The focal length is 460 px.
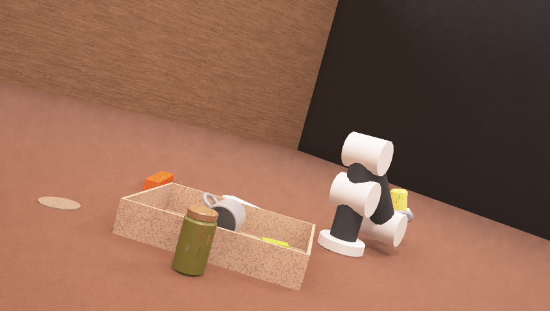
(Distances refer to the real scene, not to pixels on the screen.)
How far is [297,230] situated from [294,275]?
295mm

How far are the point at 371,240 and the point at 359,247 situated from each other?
0.312 metres

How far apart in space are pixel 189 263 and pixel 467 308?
0.686 m

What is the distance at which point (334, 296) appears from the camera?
92.3cm

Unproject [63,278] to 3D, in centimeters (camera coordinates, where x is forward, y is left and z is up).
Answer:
(68.9, 31.7, -18.5)

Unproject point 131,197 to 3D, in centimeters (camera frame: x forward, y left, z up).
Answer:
(97.2, 30.4, -8.9)

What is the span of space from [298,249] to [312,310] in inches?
14.17

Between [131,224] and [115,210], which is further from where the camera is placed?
[115,210]

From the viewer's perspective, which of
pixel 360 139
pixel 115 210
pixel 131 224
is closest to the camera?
pixel 131 224

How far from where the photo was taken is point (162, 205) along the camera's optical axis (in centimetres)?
118.5

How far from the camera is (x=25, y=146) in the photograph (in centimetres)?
154.4

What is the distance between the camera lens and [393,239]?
1348 millimetres

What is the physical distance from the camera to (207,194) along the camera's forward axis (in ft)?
3.629

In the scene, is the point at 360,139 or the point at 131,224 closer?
the point at 131,224

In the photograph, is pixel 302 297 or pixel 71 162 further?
pixel 71 162

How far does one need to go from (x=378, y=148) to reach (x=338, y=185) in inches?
6.01

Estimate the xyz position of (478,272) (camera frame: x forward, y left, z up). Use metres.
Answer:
(1.507, -0.671, -0.385)

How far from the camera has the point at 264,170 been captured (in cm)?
270.2

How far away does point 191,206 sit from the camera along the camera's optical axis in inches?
33.02

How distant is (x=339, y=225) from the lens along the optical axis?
128.1cm

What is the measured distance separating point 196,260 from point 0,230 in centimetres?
34.5

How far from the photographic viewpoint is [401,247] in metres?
1.571

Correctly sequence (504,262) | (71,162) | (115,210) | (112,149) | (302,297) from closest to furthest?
(302,297) → (115,210) → (71,162) → (504,262) → (112,149)
